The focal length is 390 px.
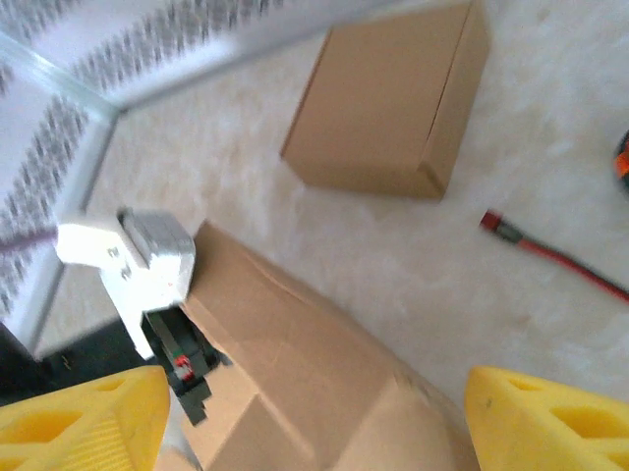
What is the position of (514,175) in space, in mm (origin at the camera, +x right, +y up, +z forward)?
(153, 49, 294)

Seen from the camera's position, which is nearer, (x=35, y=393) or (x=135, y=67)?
(x=35, y=393)

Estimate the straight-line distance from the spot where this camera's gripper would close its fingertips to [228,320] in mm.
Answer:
111

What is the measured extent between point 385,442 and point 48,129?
0.827 metres

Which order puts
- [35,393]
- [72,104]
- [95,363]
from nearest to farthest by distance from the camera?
[35,393] → [95,363] → [72,104]

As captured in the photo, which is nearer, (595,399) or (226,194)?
(595,399)

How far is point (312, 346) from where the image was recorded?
175mm

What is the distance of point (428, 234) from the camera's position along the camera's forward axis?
0.318 m

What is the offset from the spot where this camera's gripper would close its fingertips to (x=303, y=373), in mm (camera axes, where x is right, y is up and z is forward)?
(-6, -24, 77)

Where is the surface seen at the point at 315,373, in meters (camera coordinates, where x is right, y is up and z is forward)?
(0.001, -0.058, 0.169)

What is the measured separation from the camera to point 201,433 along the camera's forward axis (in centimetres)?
36.9

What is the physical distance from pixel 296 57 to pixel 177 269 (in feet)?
1.314

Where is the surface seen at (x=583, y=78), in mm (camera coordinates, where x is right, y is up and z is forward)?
(203, 122, 289)

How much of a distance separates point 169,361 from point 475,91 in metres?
0.317

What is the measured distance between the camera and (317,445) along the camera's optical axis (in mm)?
155

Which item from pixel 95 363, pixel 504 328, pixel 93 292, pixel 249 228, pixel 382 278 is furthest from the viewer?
pixel 93 292

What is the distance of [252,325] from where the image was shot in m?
0.190

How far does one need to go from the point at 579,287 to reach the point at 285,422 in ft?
0.678

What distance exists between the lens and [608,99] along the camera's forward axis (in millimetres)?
274

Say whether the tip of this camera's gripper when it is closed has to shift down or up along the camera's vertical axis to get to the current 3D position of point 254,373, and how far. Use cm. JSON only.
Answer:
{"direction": "down", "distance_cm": 2.6}

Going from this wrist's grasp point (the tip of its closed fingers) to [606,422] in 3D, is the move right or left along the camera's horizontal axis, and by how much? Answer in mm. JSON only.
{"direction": "right", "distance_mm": 52}

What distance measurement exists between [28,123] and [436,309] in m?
0.779

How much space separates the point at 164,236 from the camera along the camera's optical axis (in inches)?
7.73

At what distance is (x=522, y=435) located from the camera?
0.070 metres

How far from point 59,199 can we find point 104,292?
0.280 meters

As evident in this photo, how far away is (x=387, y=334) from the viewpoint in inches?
12.14

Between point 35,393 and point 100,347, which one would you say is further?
point 100,347
